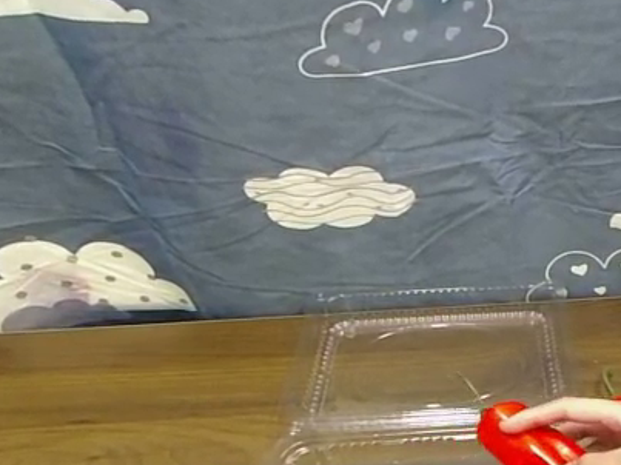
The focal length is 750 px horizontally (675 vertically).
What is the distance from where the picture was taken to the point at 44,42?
0.576 metres

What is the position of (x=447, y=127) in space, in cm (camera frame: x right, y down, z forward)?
(9.8, -8.6, 54.8)

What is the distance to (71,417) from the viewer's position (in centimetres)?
66.3

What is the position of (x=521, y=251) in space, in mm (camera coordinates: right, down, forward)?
(180, 17, 635)

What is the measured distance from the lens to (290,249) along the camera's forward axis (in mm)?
651

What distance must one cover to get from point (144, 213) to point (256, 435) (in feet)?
0.708

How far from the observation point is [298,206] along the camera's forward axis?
2.013 ft

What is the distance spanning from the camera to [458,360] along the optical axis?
2.044 feet

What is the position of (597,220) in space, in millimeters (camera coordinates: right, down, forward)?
(233, -13, 588)

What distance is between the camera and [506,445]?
441mm

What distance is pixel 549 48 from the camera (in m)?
0.493

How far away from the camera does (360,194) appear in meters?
0.599

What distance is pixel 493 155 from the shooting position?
565mm
